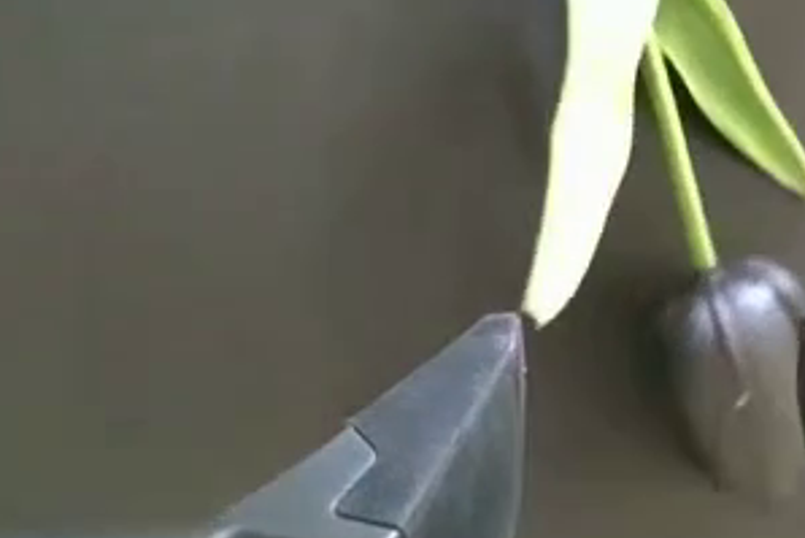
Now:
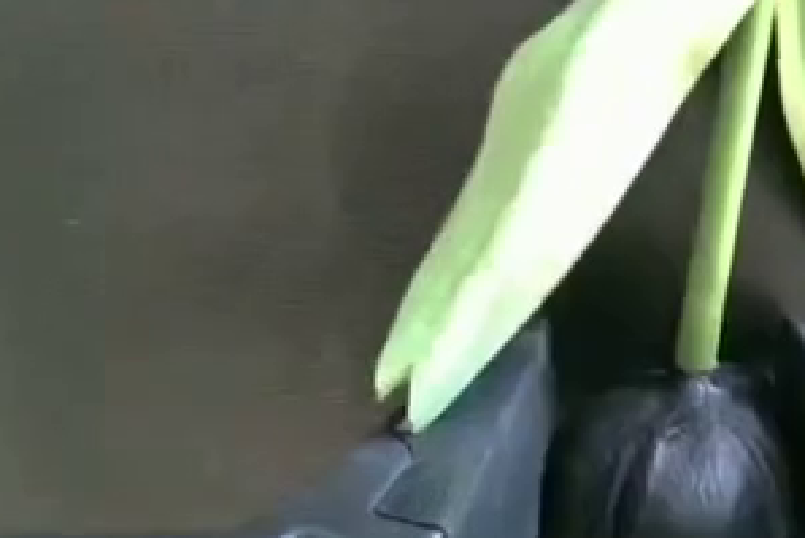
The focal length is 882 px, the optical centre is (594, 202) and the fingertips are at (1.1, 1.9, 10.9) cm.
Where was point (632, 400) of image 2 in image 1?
[677, 297]
